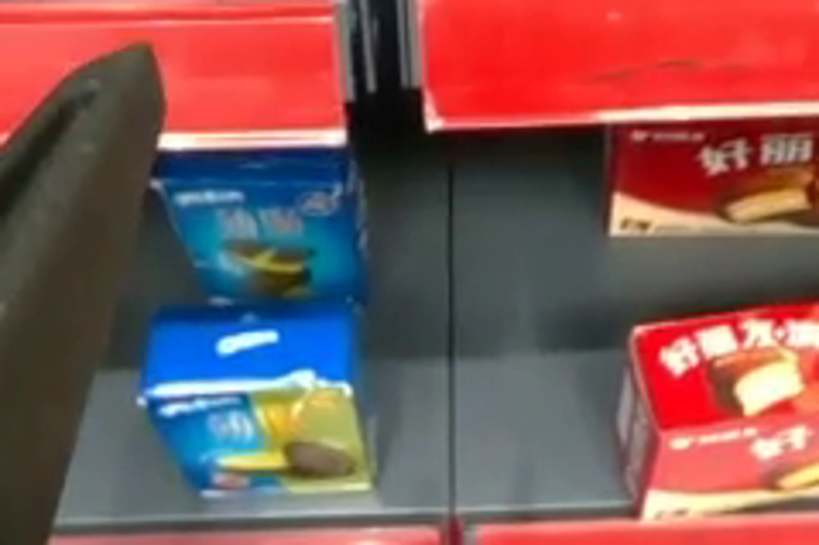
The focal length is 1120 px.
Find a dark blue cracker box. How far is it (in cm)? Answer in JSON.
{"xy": [255, 395], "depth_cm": 47.2}
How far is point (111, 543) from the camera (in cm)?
54.0
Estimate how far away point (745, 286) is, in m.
0.623
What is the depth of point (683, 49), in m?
0.257
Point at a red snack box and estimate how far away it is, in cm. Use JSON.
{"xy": [793, 399], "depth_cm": 48.0}
